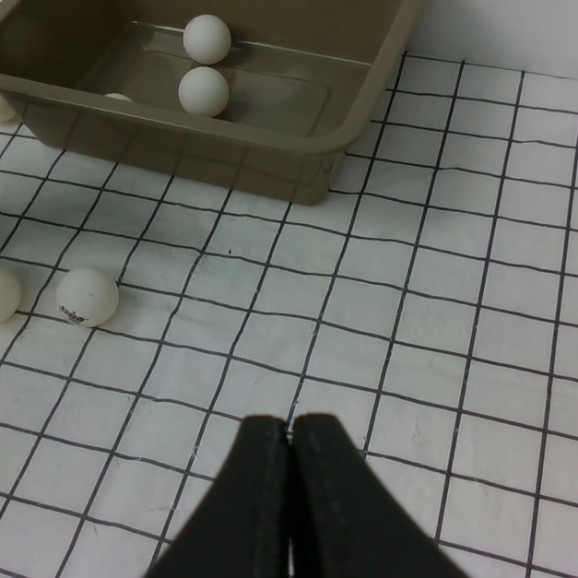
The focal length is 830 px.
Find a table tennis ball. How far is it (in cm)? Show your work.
Location: (88, 293)
Edges: (58, 287), (116, 307)
Size in the image = sqrt((116 - 58)^2 + (307 - 287)^2) = 61 px
Real size: about 3.9 cm
Depth = focal length * real size / size in the image = 830 * 3.9 / 61 = 53.1 cm
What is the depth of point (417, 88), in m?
0.676
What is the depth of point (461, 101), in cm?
66.2
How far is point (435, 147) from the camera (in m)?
0.633
